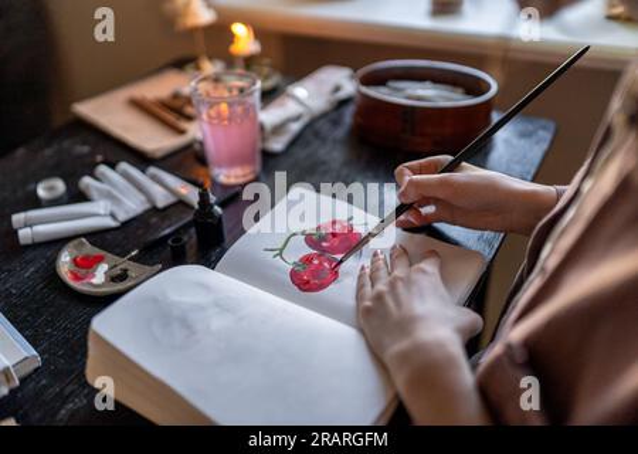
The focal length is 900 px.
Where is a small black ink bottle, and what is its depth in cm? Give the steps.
Pixel: (209, 223)
Edge pixels: (203, 187), (210, 248)
Apparent size = √((210 - 203)² + (248 - 187)²) = 61 px
True size ≈ 5.2 cm
Distance from the camera = focal length · true size / apparent size = 900 · 5.2 / 61 = 76.7 cm
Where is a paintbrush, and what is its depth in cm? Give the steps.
Pixel: (469, 151)
Edge pixels: (333, 267), (589, 46)
Apparent size = √((589 - 333)² + (267 - 46)²) = 338 px
True size ≈ 27.5 cm
Distance from the camera = focal length · true size / apparent size = 900 · 27.5 / 338 = 73.2 cm
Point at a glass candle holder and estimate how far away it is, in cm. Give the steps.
Pixel: (230, 124)
Edge pixels: (223, 71), (237, 183)
Apparent size = √((237 - 223)² + (183 - 71)²) = 113 px
True size ≈ 10.7 cm
Distance from the camera = focal length · true size / apparent size = 900 · 10.7 / 113 = 85.2 cm
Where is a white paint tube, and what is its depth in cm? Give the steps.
Pixel: (65, 229)
Edge pixels: (19, 237), (116, 222)
Apparent size = √((116 - 19)² + (237 - 222)²) = 98 px
True size ≈ 8.6 cm
Distance from the camera = focal length · true size / apparent size = 900 · 8.6 / 98 = 79.0 cm
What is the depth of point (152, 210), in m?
0.821
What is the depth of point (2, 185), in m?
0.862
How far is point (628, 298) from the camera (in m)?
0.552
